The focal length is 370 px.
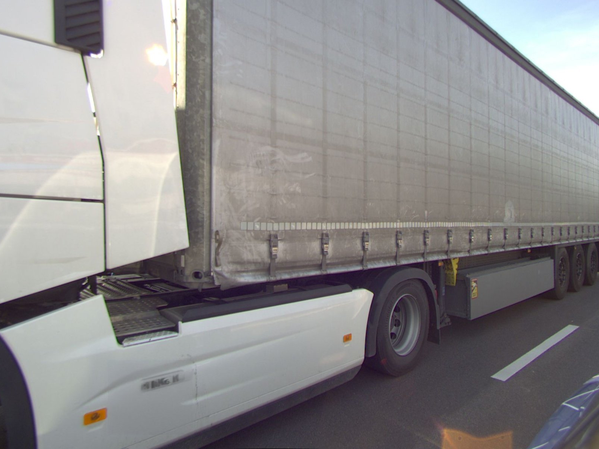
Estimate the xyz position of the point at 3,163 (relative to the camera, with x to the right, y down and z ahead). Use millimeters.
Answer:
(-1294, -256, 1539)

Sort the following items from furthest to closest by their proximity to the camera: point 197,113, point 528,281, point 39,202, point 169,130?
point 528,281, point 197,113, point 169,130, point 39,202

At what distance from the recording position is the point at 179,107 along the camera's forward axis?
205 centimetres

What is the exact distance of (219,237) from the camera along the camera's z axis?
2.24m

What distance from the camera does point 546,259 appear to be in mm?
6851

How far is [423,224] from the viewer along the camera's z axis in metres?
3.86

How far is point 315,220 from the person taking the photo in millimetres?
2686

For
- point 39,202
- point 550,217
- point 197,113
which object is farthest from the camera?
point 550,217

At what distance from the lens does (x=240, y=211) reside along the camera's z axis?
236 cm

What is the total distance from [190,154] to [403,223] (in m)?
2.16

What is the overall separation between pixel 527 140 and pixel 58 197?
636 centimetres

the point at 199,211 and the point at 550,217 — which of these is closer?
the point at 199,211

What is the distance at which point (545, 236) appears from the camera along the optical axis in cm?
646

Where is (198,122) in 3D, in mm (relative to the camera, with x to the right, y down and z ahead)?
(-614, -596, 2210)

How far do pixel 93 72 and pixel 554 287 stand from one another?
842cm

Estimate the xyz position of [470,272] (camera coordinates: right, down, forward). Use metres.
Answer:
(2.39, 0.65, 5.42)

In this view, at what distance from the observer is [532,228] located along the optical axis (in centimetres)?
600

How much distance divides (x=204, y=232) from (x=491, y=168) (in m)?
4.26

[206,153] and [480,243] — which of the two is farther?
[480,243]

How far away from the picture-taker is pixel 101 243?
1.84 m

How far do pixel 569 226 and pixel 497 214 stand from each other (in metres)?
3.42

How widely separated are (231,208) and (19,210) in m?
1.12

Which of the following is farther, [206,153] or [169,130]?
[206,153]
